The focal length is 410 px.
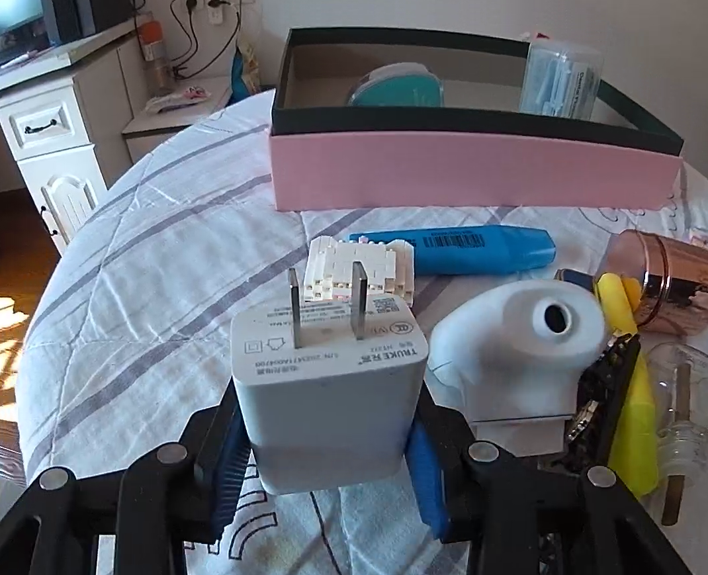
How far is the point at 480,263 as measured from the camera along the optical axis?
0.183 m

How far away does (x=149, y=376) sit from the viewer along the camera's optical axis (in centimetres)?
14.1

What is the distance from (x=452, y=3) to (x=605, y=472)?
1479 mm

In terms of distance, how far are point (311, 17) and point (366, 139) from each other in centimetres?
125.1

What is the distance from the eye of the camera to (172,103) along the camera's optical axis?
1027 mm

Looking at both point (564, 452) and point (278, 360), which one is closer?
point (278, 360)

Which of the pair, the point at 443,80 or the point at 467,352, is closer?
the point at 467,352

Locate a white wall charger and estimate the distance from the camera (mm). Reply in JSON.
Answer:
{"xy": [329, 384], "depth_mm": 79}

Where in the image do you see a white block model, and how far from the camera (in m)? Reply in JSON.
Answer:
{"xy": [334, 261], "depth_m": 0.156}

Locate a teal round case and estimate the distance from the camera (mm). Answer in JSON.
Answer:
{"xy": [398, 83], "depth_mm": 236}

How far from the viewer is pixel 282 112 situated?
18.4cm

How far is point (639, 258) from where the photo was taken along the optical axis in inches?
5.90

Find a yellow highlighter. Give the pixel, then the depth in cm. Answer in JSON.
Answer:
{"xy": [630, 417], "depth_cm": 11.3}

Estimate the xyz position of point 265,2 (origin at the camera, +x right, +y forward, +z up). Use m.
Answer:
(-0.274, 1.078, 0.932)

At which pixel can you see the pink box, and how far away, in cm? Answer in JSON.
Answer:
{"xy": [471, 166], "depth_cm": 21.1}

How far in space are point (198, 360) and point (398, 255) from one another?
3.50 inches

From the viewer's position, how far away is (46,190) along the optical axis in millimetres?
903

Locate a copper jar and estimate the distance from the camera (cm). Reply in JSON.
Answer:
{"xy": [669, 285], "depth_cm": 14.1}

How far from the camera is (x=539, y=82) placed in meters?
0.221

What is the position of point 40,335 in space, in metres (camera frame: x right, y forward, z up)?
(-0.148, 0.151, -0.025)

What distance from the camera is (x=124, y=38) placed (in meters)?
0.914

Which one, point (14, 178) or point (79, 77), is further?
point (14, 178)

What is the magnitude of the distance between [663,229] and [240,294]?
0.276 m
